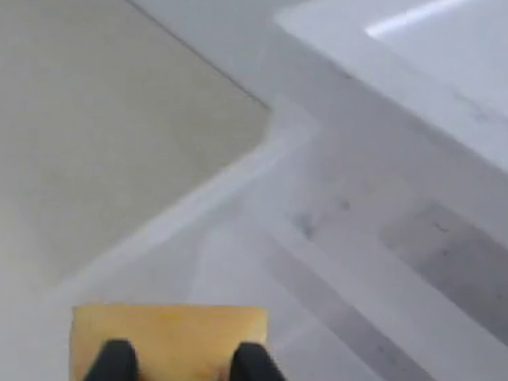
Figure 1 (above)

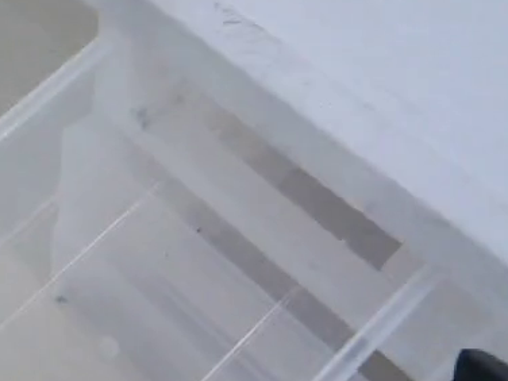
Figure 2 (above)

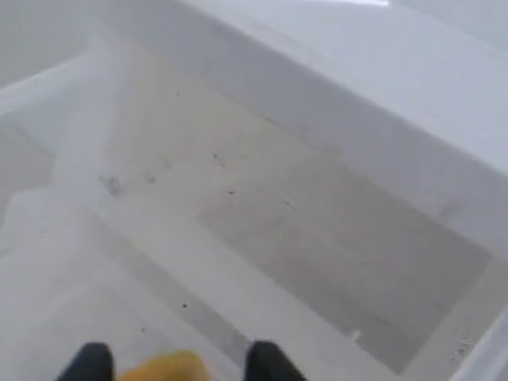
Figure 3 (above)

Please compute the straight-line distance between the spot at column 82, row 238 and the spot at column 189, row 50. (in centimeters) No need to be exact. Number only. 9
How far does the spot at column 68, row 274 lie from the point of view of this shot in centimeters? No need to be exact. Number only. 24
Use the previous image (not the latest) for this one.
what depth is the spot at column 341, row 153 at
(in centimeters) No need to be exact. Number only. 18
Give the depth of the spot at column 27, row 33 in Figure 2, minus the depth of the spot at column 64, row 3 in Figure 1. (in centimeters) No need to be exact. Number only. -12
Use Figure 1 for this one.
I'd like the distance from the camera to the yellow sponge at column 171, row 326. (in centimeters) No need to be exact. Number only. 11
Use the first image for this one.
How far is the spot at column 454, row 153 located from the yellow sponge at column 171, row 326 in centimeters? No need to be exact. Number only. 8
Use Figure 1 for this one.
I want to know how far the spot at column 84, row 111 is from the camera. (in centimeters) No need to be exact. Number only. 52
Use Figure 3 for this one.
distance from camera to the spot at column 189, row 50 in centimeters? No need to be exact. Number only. 18
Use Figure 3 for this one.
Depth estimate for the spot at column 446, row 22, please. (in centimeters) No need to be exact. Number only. 38
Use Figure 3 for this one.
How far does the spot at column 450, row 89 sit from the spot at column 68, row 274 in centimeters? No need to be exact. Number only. 15
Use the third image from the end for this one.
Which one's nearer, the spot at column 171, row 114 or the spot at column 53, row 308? spot at column 53, row 308
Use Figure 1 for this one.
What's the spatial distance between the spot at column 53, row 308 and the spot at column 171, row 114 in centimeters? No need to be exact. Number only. 21
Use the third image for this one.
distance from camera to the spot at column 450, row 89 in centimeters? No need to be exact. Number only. 23
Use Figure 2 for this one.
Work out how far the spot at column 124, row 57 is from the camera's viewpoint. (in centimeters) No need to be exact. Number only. 24
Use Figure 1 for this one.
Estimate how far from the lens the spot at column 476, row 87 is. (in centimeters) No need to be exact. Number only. 18
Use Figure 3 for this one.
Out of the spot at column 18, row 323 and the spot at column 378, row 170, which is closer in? spot at column 378, row 170
